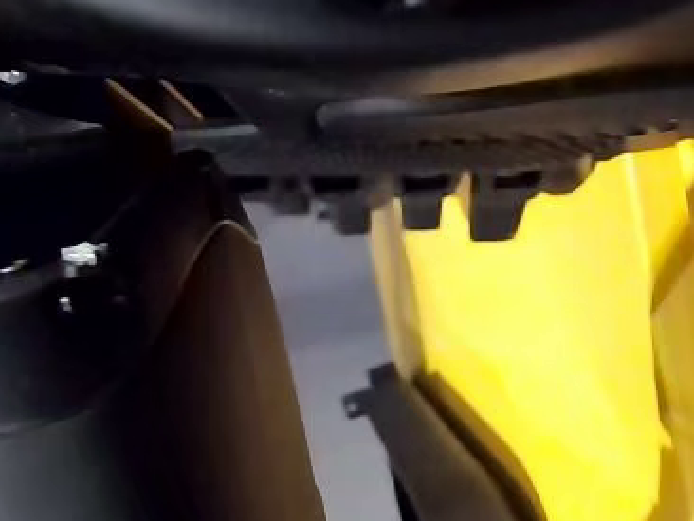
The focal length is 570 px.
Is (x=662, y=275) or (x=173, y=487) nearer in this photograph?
(x=173, y=487)

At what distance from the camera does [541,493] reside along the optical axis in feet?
0.67

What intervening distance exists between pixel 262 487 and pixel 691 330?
0.301 feet

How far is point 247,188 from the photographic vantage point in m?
0.08

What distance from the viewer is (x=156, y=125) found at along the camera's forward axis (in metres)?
0.07

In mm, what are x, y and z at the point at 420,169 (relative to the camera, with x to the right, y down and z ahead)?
(9, -12, 75)

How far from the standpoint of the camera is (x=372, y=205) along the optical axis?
0.280ft

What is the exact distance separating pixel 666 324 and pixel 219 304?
0.10m

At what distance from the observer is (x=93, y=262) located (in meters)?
0.05

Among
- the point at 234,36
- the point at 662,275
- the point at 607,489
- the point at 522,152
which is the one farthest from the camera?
the point at 607,489

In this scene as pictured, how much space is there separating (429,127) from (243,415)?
4.1 cm

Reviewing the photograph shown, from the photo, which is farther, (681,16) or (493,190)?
(493,190)

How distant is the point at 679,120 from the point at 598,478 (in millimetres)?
132

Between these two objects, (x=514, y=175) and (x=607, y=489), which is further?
(x=607, y=489)

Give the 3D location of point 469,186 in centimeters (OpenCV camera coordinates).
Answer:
(1.9, -1.2, 9.1)

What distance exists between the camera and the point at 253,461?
7.1 centimetres

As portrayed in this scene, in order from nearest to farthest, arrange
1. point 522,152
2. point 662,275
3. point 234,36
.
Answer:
point 234,36 < point 522,152 < point 662,275

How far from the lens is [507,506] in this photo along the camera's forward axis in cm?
22.2

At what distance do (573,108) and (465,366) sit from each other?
0.637 feet

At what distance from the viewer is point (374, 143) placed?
68 millimetres

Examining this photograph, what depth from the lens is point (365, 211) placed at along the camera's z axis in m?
0.09

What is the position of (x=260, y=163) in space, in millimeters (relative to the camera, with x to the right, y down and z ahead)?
(-11, -12, 71)

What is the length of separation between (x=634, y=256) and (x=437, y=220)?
0.181 feet
